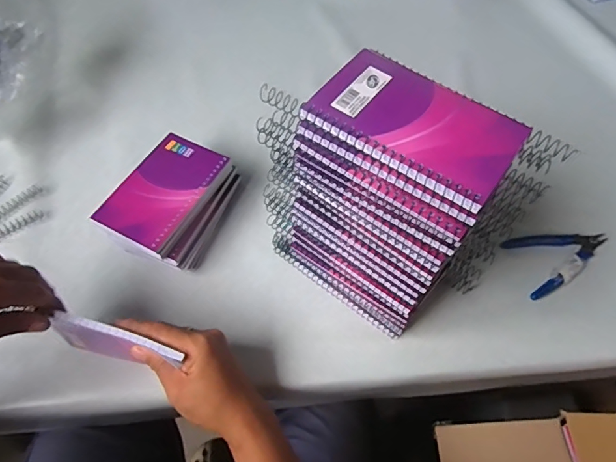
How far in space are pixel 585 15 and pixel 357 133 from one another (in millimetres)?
662

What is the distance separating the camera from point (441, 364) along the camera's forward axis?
1.409 ft

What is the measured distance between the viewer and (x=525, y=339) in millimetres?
442

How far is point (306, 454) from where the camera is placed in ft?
1.707

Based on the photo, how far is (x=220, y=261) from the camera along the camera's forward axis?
1.587 feet

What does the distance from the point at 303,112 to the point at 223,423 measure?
0.248 m

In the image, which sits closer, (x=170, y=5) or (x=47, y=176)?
(x=47, y=176)

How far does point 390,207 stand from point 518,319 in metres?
0.244

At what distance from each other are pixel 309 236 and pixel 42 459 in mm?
420

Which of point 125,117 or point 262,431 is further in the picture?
point 125,117

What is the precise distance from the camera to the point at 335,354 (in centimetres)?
42.9

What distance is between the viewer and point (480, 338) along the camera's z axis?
441mm

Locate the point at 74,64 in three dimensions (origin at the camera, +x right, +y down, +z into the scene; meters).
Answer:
(-0.309, -0.220, 0.589)

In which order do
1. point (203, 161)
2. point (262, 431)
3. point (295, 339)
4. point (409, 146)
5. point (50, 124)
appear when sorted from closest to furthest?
point (409, 146) → point (262, 431) → point (295, 339) → point (203, 161) → point (50, 124)

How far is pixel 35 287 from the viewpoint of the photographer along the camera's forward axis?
341 millimetres

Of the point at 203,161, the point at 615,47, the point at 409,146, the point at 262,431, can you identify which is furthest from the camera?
the point at 615,47

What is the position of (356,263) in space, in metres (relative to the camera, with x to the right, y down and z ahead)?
(0.041, 0.027, 0.379)

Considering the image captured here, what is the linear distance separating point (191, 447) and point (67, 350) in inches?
24.16

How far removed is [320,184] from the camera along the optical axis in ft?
1.087

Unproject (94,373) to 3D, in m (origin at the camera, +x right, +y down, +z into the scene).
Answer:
(-0.200, 0.134, 0.418)

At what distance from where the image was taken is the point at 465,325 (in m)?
0.447

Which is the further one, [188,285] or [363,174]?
[188,285]

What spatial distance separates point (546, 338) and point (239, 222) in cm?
34.4
